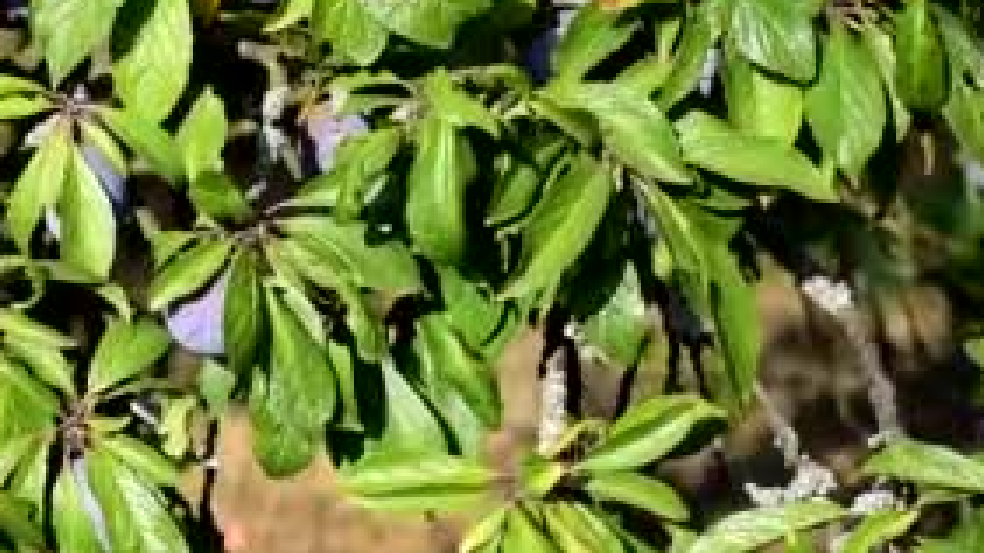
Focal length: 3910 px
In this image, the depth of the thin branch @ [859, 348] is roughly 119.0 centimetres.
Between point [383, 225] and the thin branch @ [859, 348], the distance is 16.3 centimetres.
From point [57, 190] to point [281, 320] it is 8.6 centimetres.
